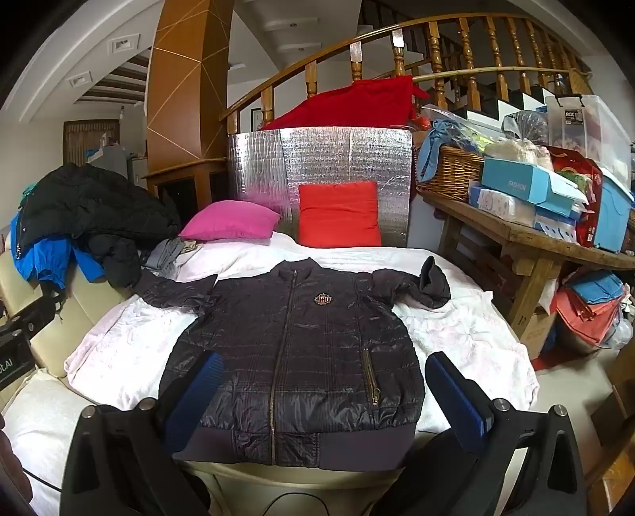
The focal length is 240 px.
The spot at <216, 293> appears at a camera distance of 65.8 cm.
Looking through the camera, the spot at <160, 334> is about 53.5 cm away.
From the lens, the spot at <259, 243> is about 95.4 cm away.
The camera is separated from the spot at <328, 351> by 47.0 cm.
